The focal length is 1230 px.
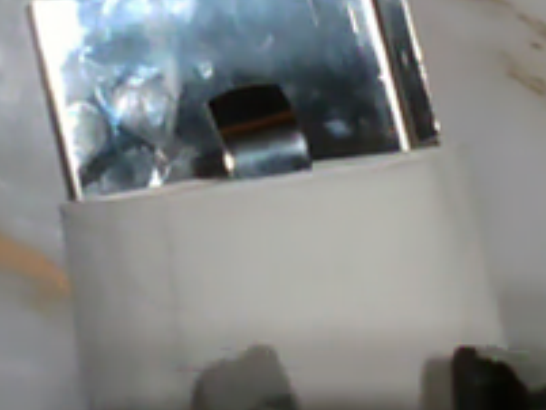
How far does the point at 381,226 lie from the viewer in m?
0.246

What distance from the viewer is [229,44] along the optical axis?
0.339 metres

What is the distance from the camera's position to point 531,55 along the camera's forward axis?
1.167 feet

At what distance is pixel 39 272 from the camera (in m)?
0.335

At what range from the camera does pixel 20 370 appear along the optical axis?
334mm

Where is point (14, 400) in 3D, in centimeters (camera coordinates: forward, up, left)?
(33.3, -5.3, 7.0)

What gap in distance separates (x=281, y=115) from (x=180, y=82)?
78 mm

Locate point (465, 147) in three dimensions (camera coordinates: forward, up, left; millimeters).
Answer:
(353, 16, -54)

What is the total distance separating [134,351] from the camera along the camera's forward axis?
24.3cm

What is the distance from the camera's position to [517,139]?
35.5 centimetres

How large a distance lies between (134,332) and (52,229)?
100 millimetres

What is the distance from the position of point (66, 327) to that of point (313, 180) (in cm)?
11.7

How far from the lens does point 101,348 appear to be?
0.251m

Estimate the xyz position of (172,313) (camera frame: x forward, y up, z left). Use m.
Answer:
(0.239, -0.021, 0.019)

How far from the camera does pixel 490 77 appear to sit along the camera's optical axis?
13.93 inches
